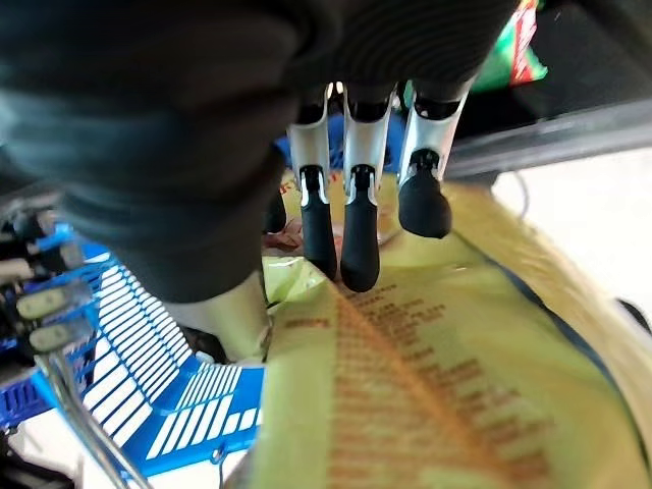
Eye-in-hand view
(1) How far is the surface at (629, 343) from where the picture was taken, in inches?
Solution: roughly 5.5 in
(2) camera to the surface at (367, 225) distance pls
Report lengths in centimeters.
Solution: roughly 13.5 cm
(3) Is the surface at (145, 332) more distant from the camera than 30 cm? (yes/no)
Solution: yes
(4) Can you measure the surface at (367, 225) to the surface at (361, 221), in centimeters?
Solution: roughly 0.3 cm
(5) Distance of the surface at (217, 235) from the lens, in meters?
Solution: roughly 0.067 m
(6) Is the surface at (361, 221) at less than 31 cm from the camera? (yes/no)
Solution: yes
